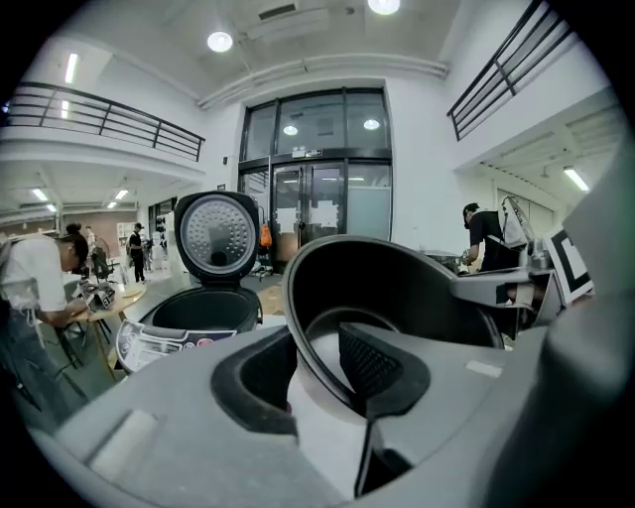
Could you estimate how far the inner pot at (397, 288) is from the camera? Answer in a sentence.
The distance from the camera to the inner pot at (397, 288) is 0.16 metres.

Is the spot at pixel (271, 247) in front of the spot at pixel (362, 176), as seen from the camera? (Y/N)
N

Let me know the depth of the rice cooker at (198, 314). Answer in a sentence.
By my estimate, the rice cooker at (198, 314) is 0.32 metres from the camera.

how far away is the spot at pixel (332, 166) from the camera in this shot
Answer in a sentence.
From the lens, the spot at pixel (332, 166) is about 2.76 metres away.

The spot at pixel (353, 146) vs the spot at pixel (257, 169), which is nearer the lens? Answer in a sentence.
Between the spot at pixel (353, 146) and the spot at pixel (257, 169), the one more in the foreground is the spot at pixel (353, 146).

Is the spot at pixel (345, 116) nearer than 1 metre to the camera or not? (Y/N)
N

